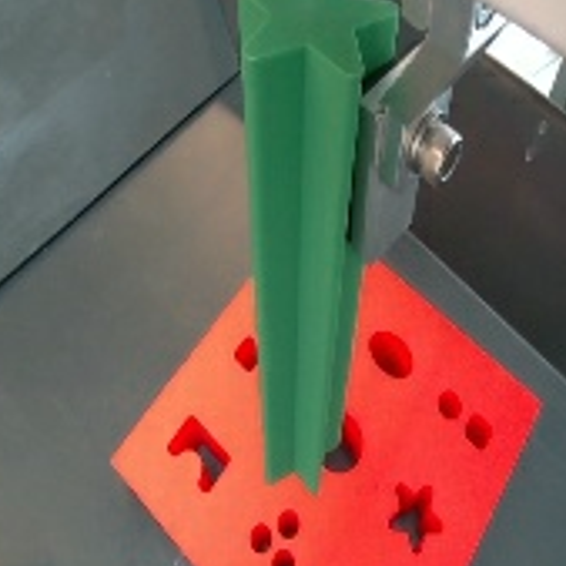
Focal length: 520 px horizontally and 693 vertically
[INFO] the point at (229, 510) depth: 364 millimetres
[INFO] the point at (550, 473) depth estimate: 412 millimetres
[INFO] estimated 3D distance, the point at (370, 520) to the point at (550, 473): 169 millimetres
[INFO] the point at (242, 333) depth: 419 millimetres
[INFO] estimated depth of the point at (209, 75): 586 millimetres
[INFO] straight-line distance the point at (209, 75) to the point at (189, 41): 33 millimetres
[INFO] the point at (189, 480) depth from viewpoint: 373 millimetres
